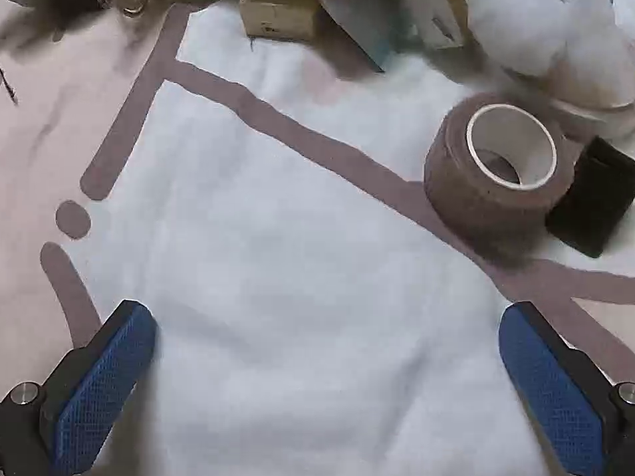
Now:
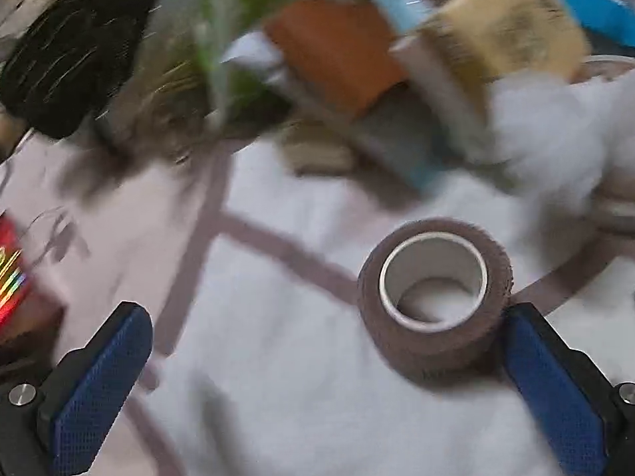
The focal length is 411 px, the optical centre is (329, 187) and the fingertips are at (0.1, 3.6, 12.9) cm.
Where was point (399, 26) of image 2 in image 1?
out of view
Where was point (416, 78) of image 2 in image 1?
out of view
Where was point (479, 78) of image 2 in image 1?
out of view
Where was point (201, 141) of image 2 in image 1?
[155, 1]
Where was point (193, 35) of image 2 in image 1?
out of view
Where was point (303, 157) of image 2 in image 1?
[265, 19]
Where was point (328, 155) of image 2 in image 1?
[290, 19]
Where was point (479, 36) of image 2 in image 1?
out of view
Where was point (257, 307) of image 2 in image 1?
[204, 147]
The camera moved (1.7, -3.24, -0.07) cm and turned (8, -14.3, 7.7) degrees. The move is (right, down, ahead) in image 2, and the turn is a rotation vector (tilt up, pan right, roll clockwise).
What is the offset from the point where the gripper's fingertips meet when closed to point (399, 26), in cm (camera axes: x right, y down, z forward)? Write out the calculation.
In image 1: out of view, so can't triangulate
Depth by eye: about 16.8 cm
Right of the camera: about 3.1 cm
Down from the camera: about -7.1 cm
Offset = (right, down, depth) - fingertips = (3.1, -7.1, 16.8) - (0.1, 3.6, 12.9) = (3.0, -10.7, 3.9) cm
Between the fingers? no
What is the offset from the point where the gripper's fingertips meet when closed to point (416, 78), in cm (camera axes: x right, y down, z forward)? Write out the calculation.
In image 1: out of view, so can't triangulate
Depth by eye: about 12.7 cm
Right of the camera: about 2.8 cm
Down from the camera: about -3.5 cm
Offset = (right, down, depth) - fingertips = (2.8, -3.5, 12.7) - (0.1, 3.6, 12.9) = (2.7, -7.1, -0.2) cm
Between the fingers? no
